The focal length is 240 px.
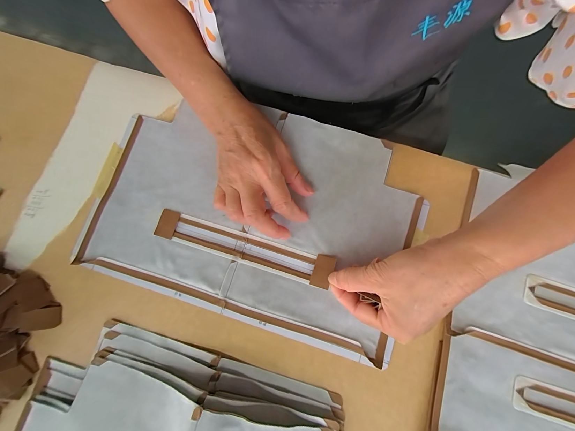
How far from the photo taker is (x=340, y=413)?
0.246 metres

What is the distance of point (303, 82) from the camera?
0.823ft

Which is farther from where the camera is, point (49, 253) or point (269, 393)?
point (49, 253)

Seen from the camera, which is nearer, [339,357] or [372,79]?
[372,79]

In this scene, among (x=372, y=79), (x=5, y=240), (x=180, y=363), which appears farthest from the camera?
(x=5, y=240)

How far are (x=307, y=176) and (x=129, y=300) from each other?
0.802 feet

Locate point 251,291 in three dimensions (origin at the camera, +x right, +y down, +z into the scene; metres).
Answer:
(-0.039, 0.083, 0.263)

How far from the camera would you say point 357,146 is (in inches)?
11.43

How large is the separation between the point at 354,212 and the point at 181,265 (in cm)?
20.6

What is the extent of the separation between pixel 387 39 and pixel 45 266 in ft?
1.345

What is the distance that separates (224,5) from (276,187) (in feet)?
0.513

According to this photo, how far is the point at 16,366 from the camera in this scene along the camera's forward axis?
0.815ft

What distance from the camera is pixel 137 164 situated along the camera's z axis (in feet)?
0.964

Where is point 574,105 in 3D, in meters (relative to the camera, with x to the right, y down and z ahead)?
(0.255, -0.098, 0.215)

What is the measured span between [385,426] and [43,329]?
370 mm

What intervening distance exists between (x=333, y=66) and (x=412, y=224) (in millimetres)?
185

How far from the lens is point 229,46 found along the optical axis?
0.232 meters

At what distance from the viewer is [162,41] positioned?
10.41 inches

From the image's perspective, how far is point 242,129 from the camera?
242 millimetres

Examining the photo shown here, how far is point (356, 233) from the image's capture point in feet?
0.908

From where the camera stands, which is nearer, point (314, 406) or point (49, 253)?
point (314, 406)

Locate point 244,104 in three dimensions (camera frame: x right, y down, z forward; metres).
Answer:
(-0.045, -0.116, 0.252)

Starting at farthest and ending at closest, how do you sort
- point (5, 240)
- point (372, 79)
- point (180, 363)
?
point (5, 240) → point (180, 363) → point (372, 79)
